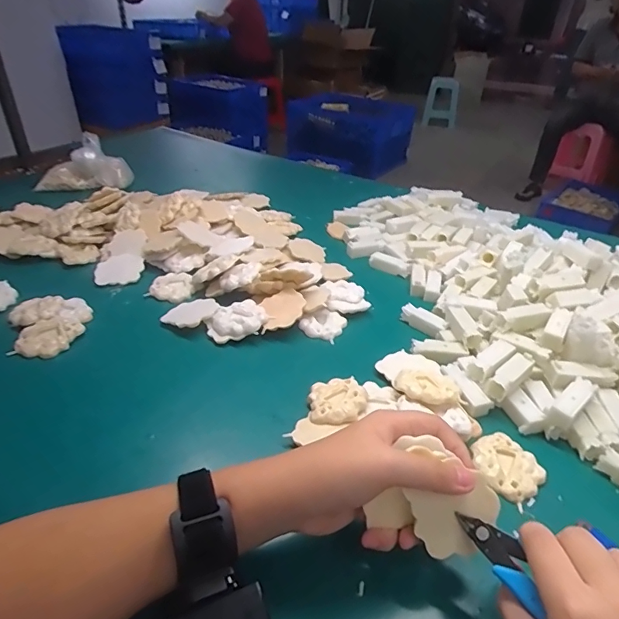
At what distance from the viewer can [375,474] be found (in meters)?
0.281

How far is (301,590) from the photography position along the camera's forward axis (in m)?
0.306

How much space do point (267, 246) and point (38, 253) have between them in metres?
0.338

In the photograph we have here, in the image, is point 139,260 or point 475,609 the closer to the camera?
point 475,609

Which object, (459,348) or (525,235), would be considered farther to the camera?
(525,235)

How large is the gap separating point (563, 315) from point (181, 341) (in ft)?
1.411

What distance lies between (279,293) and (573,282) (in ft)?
1.169

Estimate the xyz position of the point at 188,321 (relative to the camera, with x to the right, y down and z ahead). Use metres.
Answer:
(-0.143, 0.014, 0.541)

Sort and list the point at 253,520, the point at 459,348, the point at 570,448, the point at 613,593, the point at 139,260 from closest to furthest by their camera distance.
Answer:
the point at 613,593
the point at 253,520
the point at 570,448
the point at 459,348
the point at 139,260

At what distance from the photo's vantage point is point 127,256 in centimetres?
65.8

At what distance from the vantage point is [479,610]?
303 millimetres

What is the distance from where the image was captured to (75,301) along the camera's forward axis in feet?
1.895

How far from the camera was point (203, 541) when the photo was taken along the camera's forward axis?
0.268 m

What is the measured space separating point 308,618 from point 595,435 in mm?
295

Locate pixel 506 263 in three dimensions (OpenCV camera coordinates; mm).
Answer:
(262, -62, 610)

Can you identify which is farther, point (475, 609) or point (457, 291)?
point (457, 291)

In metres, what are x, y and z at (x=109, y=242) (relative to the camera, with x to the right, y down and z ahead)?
(-0.308, -0.103, 0.705)

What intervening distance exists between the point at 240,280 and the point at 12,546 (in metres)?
0.372

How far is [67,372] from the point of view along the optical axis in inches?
19.36

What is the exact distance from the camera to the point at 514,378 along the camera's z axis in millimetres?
445

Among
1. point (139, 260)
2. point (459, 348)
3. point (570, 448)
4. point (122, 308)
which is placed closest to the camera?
point (570, 448)

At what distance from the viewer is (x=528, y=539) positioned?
26.5cm

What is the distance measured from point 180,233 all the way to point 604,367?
1.813 ft
